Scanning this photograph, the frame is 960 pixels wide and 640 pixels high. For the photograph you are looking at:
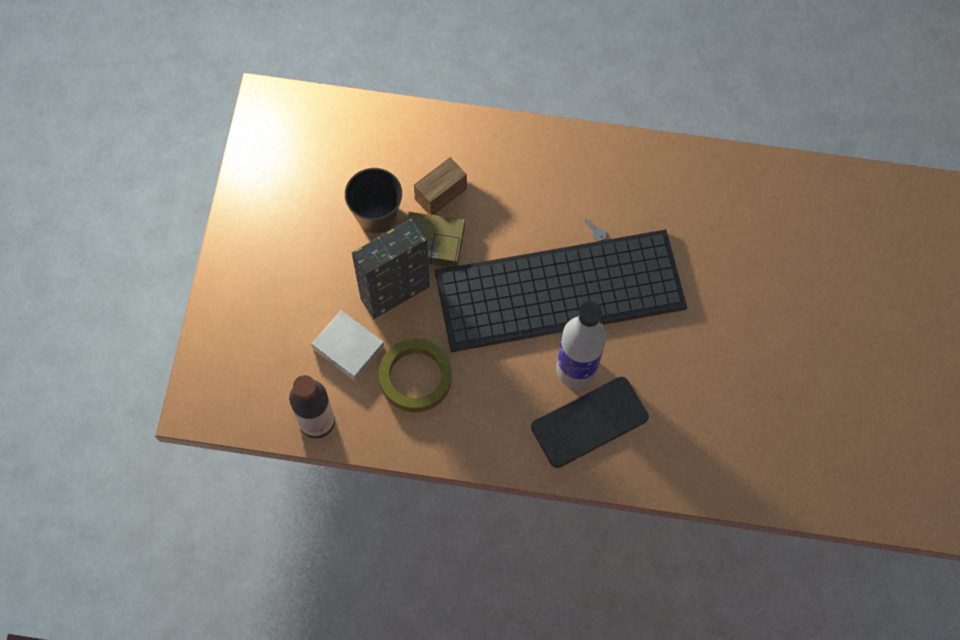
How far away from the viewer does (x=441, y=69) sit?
3.03 meters

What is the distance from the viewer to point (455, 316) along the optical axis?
6.475 feet

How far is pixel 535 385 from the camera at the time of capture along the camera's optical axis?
1.96 meters

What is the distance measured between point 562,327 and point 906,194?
585 mm

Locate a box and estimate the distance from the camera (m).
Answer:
(348, 345), 1.947 m

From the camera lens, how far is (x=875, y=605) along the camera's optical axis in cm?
261.6

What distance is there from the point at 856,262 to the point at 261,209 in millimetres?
909

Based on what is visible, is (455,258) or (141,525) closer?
(455,258)

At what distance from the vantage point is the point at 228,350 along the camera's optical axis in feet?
6.46

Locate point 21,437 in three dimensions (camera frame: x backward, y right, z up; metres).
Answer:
(-2.715, -0.929, -0.238)

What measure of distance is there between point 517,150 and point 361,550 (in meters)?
0.95

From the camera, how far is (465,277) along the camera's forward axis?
6.548ft

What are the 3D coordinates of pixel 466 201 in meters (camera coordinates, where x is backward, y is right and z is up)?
(-2.059, -0.021, 0.182)

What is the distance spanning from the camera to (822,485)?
6.257 ft

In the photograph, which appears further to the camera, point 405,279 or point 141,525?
point 141,525

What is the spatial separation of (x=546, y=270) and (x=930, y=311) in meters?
0.58

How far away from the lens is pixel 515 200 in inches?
81.13

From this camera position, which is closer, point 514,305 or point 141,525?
point 514,305

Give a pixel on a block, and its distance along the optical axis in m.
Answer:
[440, 186], 2.010 m
